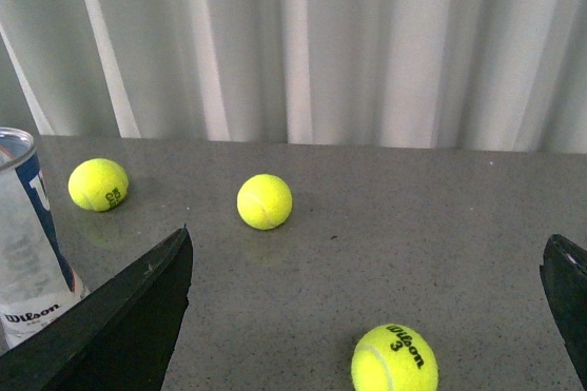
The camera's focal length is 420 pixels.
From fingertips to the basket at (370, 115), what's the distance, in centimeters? Not found
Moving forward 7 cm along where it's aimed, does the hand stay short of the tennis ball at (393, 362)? Yes
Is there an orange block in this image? No
